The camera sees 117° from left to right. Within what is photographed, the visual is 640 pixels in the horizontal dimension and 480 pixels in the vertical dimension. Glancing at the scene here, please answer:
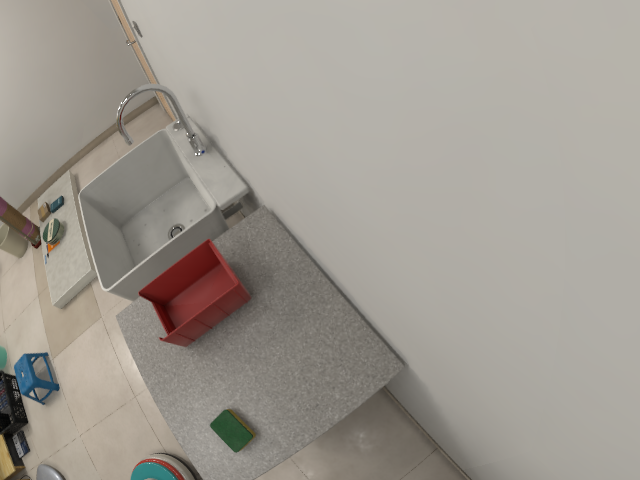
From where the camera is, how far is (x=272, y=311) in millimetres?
769

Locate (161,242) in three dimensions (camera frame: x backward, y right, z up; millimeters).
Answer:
(-1262, -702, -11)

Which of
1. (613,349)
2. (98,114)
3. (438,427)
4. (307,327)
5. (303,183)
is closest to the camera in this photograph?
(613,349)

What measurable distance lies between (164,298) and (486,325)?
77.2cm

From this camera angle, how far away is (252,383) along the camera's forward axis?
68.9 centimetres

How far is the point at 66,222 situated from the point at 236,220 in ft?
5.036

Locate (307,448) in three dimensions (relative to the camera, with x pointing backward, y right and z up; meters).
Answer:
(-1.310, -0.062, -1.034)

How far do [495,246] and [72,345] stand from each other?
95.28 inches

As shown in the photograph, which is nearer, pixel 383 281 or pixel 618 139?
pixel 618 139

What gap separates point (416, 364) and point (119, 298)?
1.899 m

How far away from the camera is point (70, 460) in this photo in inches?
48.10

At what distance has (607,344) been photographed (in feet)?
0.480

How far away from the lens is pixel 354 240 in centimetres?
47.8

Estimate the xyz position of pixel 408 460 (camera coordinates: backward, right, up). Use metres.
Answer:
(-1.239, 0.439, -1.094)

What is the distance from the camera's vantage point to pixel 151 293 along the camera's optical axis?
28.28 inches

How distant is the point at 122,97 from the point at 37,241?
155.6 centimetres

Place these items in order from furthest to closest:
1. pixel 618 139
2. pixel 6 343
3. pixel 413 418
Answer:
1. pixel 6 343
2. pixel 413 418
3. pixel 618 139

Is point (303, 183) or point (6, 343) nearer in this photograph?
point (303, 183)

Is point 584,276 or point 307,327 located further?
point 307,327

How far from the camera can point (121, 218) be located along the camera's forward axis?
1295 millimetres

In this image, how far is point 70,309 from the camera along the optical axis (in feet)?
5.645

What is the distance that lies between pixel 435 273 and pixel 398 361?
1.479 feet

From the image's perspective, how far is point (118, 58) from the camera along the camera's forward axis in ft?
6.713
